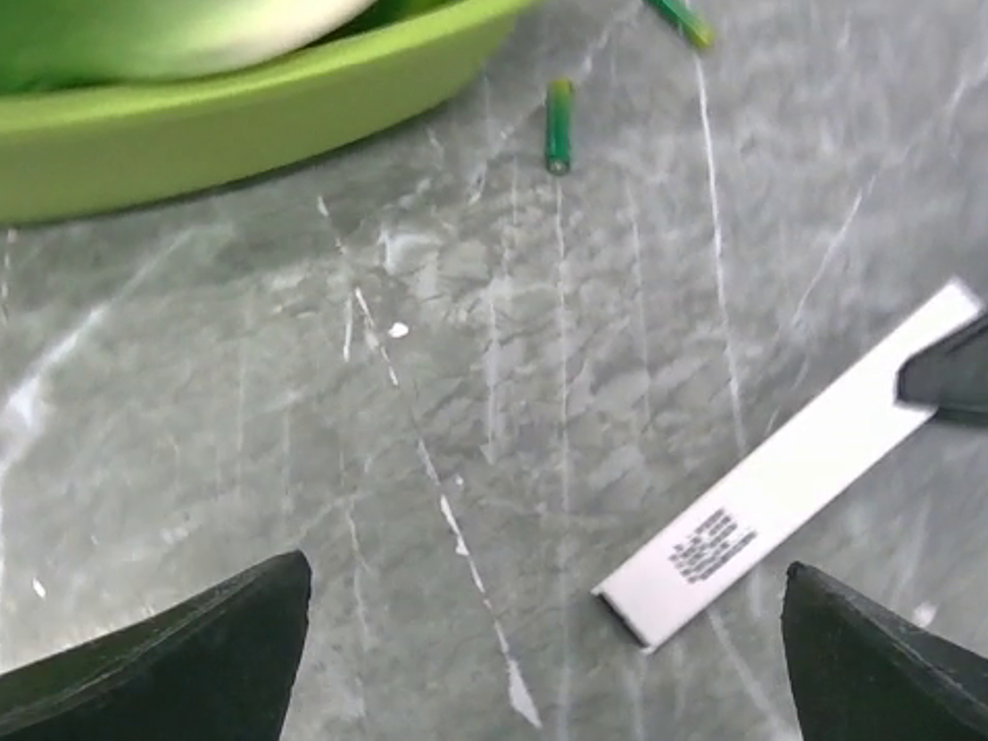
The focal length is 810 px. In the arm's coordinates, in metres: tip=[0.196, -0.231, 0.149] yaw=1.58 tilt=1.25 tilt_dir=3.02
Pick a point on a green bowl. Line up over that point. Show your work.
Green bowl: at (52, 156)
Where the gripper would land: (414, 665)
Gap right in the image ≈ -0.120 m
Gap up in the image ≈ 0.124 m
Image right, in the arm's axes = (cos(yaw), sin(yaw)) = (cos(1.58), sin(1.58)) = (-0.009, 1.000)
Image up, in the arm's axes = (-sin(yaw), cos(yaw)) = (-1.000, -0.009)
Move = gap right × image right + gap up × image up = -0.120 × (-0.009, 1.000) + 0.124 × (-1.000, -0.009) = (-0.123, -0.121) m
Goal = tip + move = (0.196, -0.231) + (-0.123, -0.121) = (0.073, -0.352) m
Length of the move = √((-0.123)² + (-0.121)²) = 0.173 m
Lined up before moving (within 0.02 m)? 0.173 ≥ 0.02, so no
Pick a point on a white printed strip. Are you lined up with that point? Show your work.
White printed strip: at (854, 421)
Where the gripper would land: (414, 665)
Gap right in the image ≈ 0.160 m
Gap up in the image ≈ 0.101 m
Image right, in the arm's axes = (cos(yaw), sin(yaw)) = (cos(1.58), sin(1.58)) = (-0.009, 1.000)
Image up, in the arm's axes = (-sin(yaw), cos(yaw)) = (-1.000, -0.009)
Move = gap right × image right + gap up × image up = 0.160 × (-0.009, 1.000) + 0.101 × (-1.000, -0.009) = (-0.102, 0.159) m
Goal = tip + move = (0.196, -0.231) + (-0.102, 0.159) = (0.094, -0.072) m
Length of the move = √((-0.102)² + 0.159²) = 0.189 m
Lined up (within 0.02 m)? 0.189 ≥ 0.02, so no
